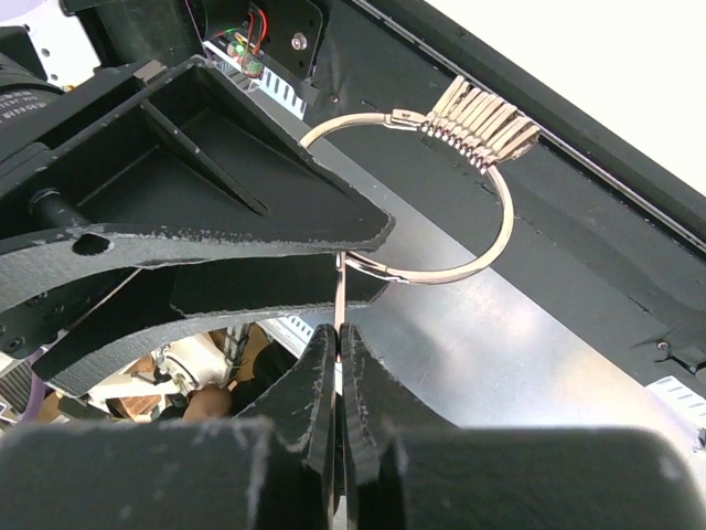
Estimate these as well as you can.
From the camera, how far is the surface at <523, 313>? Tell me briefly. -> Approximately 46.3 cm.
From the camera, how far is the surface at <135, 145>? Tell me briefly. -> Approximately 14.1 cm.
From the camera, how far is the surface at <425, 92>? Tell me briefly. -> Approximately 37.7 cm.
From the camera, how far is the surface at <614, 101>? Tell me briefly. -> Approximately 30.3 cm.
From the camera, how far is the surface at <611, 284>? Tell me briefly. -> Approximately 38.7 cm.
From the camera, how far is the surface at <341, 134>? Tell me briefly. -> Approximately 45.1 cm.
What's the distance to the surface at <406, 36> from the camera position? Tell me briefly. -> That's 36.1 cm.
